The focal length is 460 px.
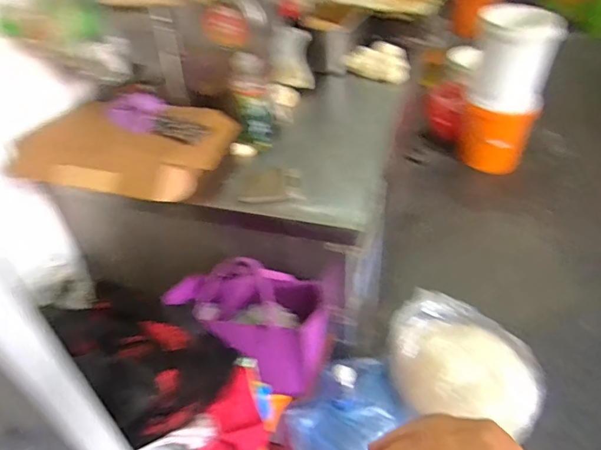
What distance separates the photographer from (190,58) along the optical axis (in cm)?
114.7

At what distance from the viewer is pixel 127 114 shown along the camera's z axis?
1060 mm

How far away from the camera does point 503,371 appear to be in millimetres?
1047

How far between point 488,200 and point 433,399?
53.73 inches

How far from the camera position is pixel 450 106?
2.353m

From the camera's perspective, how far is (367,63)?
1.431 metres

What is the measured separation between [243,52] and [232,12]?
8.6 cm

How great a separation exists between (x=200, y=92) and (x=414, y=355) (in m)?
0.837

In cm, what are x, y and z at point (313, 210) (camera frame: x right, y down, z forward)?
(2.8, -3.1, 98.7)

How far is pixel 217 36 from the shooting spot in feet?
3.433

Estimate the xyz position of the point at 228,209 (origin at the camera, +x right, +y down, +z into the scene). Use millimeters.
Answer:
(-153, -32, 976)

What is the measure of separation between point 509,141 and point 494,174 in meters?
0.219

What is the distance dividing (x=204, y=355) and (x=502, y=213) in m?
1.737

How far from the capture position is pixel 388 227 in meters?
2.428

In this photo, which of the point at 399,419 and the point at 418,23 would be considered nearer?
the point at 399,419

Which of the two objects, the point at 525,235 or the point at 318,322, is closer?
the point at 318,322

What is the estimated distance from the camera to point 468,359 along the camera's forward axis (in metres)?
1.077

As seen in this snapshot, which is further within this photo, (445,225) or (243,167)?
(445,225)

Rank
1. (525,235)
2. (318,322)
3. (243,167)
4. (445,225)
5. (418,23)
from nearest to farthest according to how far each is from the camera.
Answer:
(318,322), (243,167), (418,23), (525,235), (445,225)

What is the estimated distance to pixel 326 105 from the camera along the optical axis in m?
1.480

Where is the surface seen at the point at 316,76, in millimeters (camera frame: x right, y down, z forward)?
(49, -448, 1389)

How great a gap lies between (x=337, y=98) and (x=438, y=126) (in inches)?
45.73

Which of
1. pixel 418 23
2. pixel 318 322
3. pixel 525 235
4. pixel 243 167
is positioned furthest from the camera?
pixel 525 235
